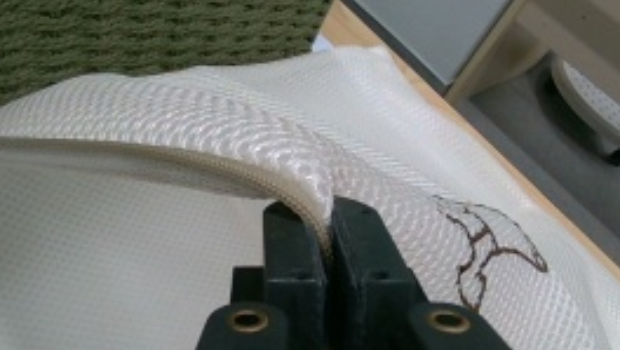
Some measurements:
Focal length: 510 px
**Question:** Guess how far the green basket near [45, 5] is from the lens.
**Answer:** 9.1 inches

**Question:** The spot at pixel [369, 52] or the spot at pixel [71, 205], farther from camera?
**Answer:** The spot at pixel [369, 52]

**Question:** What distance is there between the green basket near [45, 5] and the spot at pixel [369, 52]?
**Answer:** 10.0 inches

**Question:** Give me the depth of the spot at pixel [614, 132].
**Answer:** 65.0 inches

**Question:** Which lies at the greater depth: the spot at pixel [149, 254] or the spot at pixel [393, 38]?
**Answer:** The spot at pixel [393, 38]

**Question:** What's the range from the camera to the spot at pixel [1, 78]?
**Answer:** 9.5 inches

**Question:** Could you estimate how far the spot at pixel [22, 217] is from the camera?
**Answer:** 8.7 inches

